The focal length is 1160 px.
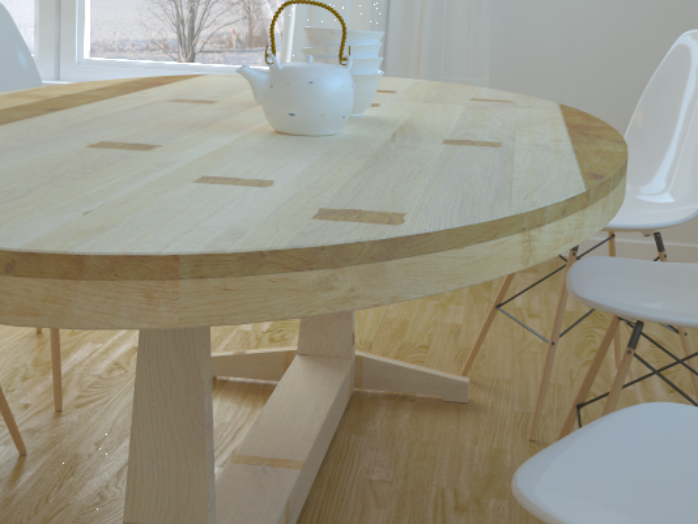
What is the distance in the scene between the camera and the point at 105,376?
2.86 meters

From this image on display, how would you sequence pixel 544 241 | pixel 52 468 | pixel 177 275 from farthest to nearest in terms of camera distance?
pixel 52 468
pixel 544 241
pixel 177 275

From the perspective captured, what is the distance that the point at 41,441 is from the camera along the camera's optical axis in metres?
2.47

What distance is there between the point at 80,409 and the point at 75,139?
3.71 feet

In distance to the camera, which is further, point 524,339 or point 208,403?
point 524,339

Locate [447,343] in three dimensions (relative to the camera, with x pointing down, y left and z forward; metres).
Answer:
(0.22, -0.27, 3.24)

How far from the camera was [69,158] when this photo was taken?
147cm

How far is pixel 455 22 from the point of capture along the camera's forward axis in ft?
13.6

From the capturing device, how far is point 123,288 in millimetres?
998

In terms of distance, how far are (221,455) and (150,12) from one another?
2.51m

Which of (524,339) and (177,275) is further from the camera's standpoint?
(524,339)

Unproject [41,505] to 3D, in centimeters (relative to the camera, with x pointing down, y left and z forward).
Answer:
(44, 56, 218)

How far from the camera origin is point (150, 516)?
154 cm

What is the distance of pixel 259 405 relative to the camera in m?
2.71

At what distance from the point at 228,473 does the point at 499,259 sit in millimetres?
1027

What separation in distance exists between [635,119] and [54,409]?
156 centimetres

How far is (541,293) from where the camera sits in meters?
3.80

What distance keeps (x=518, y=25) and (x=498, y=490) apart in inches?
90.4

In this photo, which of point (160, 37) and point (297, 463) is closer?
point (297, 463)

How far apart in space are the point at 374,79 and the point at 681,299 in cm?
66

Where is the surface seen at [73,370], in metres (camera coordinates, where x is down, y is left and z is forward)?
(0.26, 0.67, 2.90)

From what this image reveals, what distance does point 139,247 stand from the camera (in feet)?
3.32

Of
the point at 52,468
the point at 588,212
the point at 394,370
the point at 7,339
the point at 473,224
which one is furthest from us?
the point at 7,339
